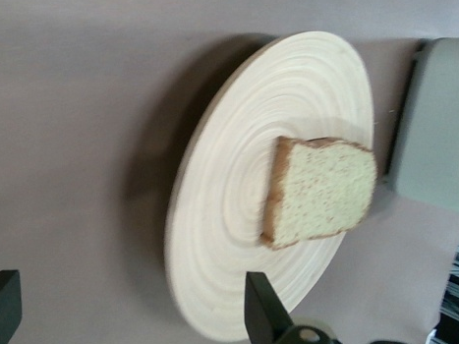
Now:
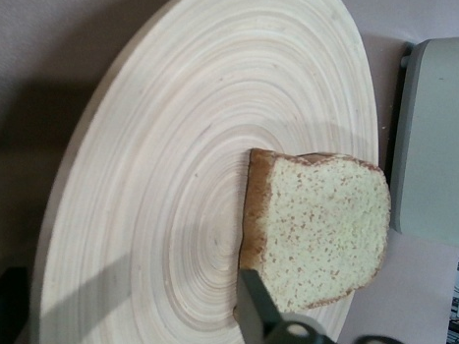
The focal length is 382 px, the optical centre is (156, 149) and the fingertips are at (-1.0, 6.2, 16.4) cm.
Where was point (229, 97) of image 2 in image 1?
[267, 106]
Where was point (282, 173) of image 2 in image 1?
[297, 153]
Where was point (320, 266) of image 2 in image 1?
[319, 214]
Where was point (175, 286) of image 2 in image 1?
[226, 217]
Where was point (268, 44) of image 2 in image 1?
[295, 73]
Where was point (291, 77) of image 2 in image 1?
[309, 90]
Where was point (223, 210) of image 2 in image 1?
[258, 174]
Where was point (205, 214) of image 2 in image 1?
[247, 176]
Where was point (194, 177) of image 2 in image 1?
[242, 154]
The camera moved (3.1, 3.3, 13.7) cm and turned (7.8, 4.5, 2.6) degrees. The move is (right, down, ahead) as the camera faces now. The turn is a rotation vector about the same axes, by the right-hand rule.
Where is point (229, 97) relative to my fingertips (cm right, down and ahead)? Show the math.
Match in image 1: (267, 106)
Lens distortion: small
With the camera's turn undone = (267, 106) rotated by (-7.8, -4.5, -2.6) degrees = (234, 154)
Parallax in y = 154 - 97 = 57 px
Pixels from centre = 154 - 149 = 5 px
Depth = (focal length · move down - pixels from centre · move ahead) / parallax = (382 · 3.3 - 5 · 13.7) / 57 = (1260.6 - 68.5) / 57 = 1192.1 / 57 = 20.9 cm
Right of the camera = (x - centre x) · depth / focal length = (229 - 156) · 20.9 / 382 = 4.0 cm
Down from the camera = (y - centre y) · depth / focal length = (97 - 149) · 20.9 / 382 = -2.8 cm
Offset = (right, down, depth) - fingertips = (4.0, -2.8, 20.9) - (-1.0, 6.2, 16.4) = (5.0, -9.0, 4.5) cm
Between the fingers? no
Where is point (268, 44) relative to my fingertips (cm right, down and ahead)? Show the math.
Match in image 1: (295, 73)
Lens distortion: small
With the camera's turn undone = (295, 73) rotated by (-7.8, -4.5, -2.6) degrees = (257, 122)
Parallax in y = 122 - 44 = 78 px
Pixels from centre = 122 - 149 = -27 px
Depth = (focal length · move down - pixels from centre · move ahead) / parallax = (382 · 3.3 - (-27) · 13.7) / 78 = (1260.6 - (-369.9)) / 78 = 1630.5 / 78 = 20.9 cm
Right of the camera = (x - centre x) · depth / focal length = (268 - 156) · 20.9 / 382 = 6.1 cm
Down from the camera = (y - centre y) · depth / focal length = (44 - 149) · 20.9 / 382 = -5.7 cm
Offset = (right, down, depth) - fingertips = (6.1, -5.7, 20.9) - (-1.0, 6.2, 16.4) = (7.1, -11.9, 4.5) cm
Between the fingers? no
